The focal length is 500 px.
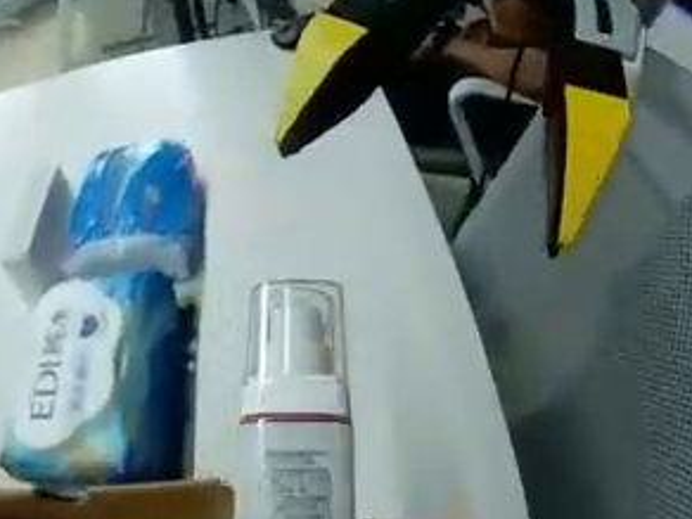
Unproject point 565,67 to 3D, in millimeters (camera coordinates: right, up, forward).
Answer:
(65, 57, 130)

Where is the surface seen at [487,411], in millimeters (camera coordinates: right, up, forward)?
(92, -94, 302)

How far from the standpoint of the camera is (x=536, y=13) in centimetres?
18.2

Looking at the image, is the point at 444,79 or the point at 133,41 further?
the point at 133,41

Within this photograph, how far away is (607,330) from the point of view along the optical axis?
10.70 inches

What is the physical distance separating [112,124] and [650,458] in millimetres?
614

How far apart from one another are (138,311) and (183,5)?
2.638 feet

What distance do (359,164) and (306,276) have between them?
143 millimetres

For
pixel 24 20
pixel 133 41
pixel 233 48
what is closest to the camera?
pixel 233 48

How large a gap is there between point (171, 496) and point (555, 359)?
0.803 feet

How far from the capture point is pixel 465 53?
82.5 centimetres

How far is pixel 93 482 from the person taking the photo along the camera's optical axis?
0.23m

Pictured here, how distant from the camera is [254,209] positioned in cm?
42.9

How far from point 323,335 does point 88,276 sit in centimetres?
27.2

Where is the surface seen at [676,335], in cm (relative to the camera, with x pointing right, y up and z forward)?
(18.1, -3.5, 22.7)

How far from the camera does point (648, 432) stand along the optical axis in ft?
0.75

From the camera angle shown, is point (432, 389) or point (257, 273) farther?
point (257, 273)

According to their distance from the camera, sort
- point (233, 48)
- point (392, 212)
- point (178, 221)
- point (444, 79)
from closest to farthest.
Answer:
point (178, 221)
point (392, 212)
point (233, 48)
point (444, 79)

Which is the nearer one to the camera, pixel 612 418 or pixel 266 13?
pixel 612 418

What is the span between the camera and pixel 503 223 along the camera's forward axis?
0.36 meters

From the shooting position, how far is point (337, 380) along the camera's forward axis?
0.12 m

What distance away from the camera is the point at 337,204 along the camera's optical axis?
0.43 metres

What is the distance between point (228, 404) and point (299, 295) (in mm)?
197
